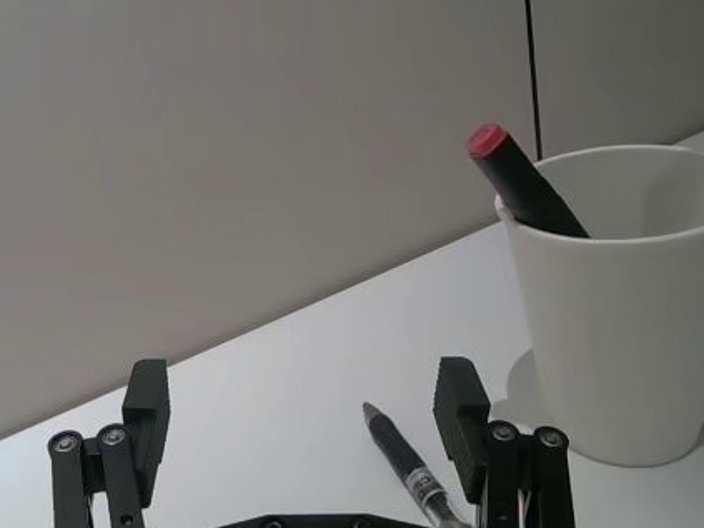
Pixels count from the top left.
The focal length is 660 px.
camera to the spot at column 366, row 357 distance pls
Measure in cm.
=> It's 38.5 cm away.
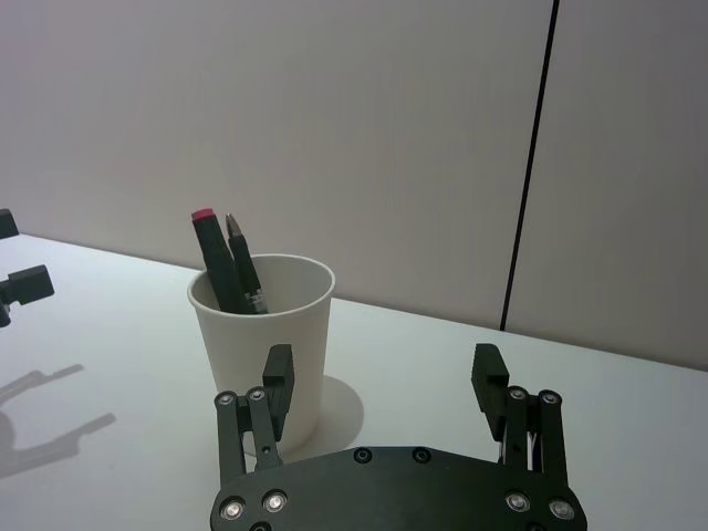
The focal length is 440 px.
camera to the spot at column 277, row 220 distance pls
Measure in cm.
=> It's 48.4 cm away.
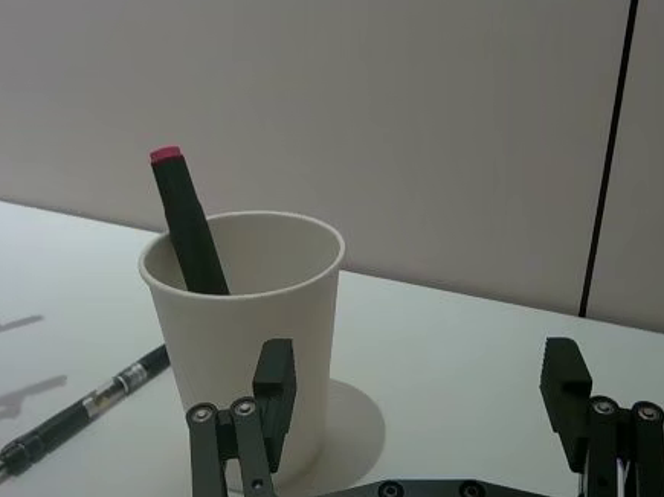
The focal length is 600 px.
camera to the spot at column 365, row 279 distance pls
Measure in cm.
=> It's 48.0 cm away.
